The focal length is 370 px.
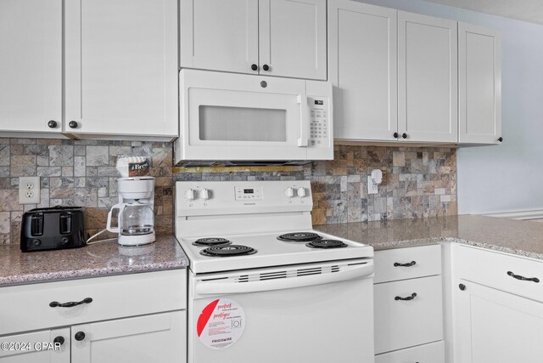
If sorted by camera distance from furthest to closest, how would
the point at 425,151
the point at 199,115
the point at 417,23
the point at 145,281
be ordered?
the point at 425,151, the point at 417,23, the point at 199,115, the point at 145,281

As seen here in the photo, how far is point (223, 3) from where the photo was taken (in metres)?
1.79

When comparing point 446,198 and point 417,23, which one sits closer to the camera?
point 417,23

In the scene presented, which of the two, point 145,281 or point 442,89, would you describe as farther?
point 442,89

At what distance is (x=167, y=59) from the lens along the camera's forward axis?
170 centimetres

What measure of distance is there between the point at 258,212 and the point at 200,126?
585 mm

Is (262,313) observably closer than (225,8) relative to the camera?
Yes

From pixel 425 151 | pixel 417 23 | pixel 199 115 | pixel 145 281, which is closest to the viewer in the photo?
pixel 145 281

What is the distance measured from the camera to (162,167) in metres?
2.01

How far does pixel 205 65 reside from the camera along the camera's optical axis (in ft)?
5.77

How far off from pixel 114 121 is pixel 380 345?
5.17 feet

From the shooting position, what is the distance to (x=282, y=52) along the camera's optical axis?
74.8 inches

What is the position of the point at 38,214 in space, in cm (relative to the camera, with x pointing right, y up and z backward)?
(-99, -14, -159)

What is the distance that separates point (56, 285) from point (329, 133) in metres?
1.36

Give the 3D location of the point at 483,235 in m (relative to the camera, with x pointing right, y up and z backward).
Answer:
(1.08, -0.27, -1.91)

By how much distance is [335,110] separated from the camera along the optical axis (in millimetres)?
2010

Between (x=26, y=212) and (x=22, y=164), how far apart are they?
0.27 m

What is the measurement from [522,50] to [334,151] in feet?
6.31

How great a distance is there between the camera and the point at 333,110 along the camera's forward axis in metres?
2.01

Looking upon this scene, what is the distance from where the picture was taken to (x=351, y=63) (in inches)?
80.5

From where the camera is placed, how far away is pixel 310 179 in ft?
7.55

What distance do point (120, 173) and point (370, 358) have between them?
1434 mm

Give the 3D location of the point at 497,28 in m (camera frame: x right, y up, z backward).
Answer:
(1.76, 1.19, -2.92)
